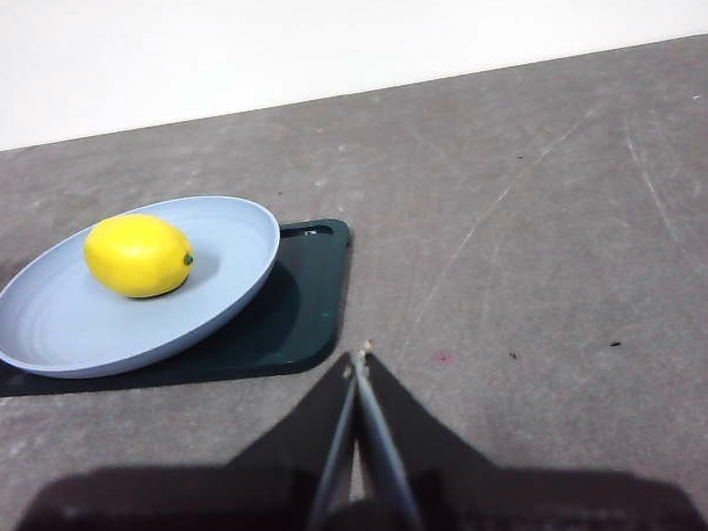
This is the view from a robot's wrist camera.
### The lemon at (140, 255) or the point at (19, 159): which one is nearer the camera?
A: the point at (19, 159)
B: the lemon at (140, 255)
B

### depth of the point at (288, 228)
A: 17 in
B: 11 in
A

### how far apart the point at (545, 93) and the lemon at (140, 255)
A: 19 in
B: 9 in
C: 38 in
A

